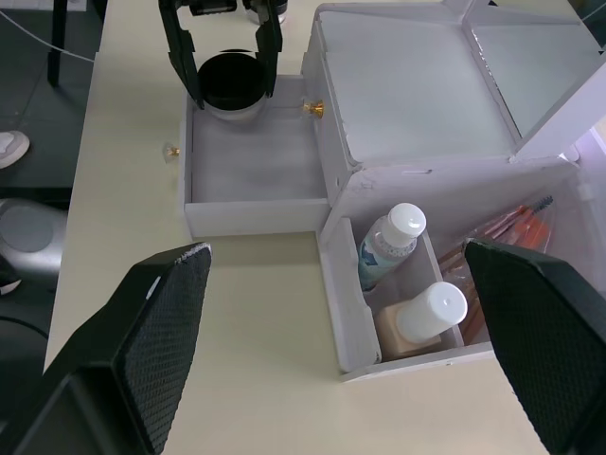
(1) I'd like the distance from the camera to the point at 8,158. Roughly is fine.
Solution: 107 centimeters
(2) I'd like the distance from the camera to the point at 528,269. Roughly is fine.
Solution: 7 centimeters
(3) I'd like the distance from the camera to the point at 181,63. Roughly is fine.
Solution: 26 centimeters
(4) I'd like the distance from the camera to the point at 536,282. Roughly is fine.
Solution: 7 centimeters
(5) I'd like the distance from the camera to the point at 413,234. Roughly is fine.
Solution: 23 centimeters
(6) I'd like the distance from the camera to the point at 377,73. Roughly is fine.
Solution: 28 centimeters
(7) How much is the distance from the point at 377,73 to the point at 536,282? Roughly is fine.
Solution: 24 centimeters
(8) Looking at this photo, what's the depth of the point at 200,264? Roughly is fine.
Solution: 9 centimeters
